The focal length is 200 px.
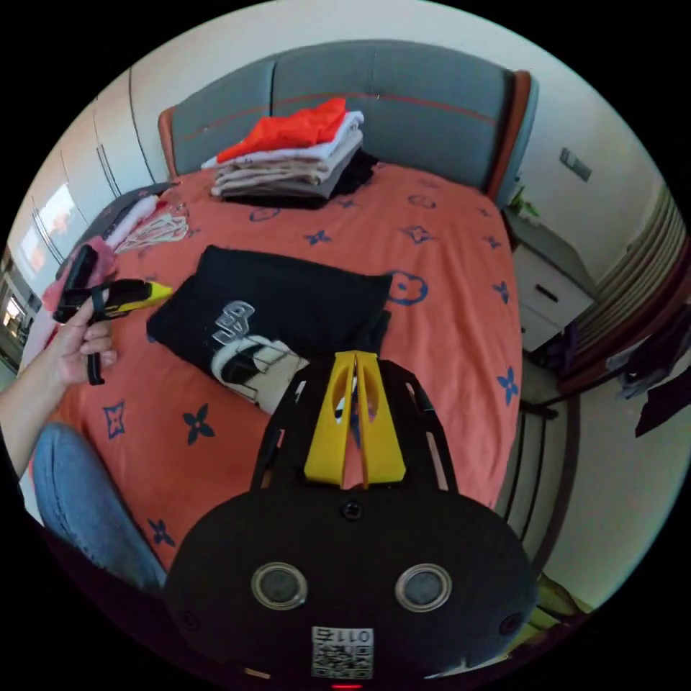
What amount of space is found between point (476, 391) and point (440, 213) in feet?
1.675

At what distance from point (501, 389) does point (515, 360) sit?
0.233 feet

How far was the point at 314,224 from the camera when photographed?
16.74 inches

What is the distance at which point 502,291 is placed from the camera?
336 mm

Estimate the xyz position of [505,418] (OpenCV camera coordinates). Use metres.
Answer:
(0.233, 0.095, 0.235)

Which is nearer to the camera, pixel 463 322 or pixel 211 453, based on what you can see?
pixel 211 453

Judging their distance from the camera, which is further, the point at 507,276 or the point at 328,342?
the point at 507,276

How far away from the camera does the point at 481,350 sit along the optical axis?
273mm

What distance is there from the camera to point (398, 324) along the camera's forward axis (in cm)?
29.3

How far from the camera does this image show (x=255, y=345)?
0.249 meters

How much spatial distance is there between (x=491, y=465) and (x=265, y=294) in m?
0.410

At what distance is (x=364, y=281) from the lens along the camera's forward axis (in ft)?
1.032

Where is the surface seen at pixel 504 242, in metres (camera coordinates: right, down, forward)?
(0.454, -0.320, 0.425)

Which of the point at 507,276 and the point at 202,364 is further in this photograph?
the point at 507,276

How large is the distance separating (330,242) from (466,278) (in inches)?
11.27

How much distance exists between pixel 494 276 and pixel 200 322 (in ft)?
1.879

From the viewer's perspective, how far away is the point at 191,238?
0.423 meters

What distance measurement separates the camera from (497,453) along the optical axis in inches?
8.51

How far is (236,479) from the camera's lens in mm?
200

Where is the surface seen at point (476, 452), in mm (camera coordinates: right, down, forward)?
(169, 129, 214)

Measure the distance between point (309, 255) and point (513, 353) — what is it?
1.370 ft
